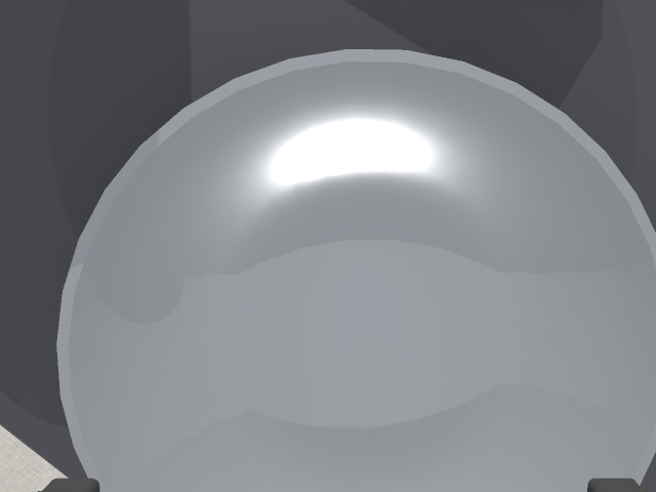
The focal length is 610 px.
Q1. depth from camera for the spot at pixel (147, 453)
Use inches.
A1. Around 7 inches.

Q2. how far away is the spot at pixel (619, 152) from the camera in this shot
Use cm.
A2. Around 19 centimetres.

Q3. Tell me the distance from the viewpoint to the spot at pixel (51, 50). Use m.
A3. Around 0.19 metres.

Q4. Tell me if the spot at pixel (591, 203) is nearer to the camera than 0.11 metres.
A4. No.

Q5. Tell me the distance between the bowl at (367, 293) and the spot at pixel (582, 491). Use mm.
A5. Around 87 millimetres.

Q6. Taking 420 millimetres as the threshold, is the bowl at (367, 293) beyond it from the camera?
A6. No.

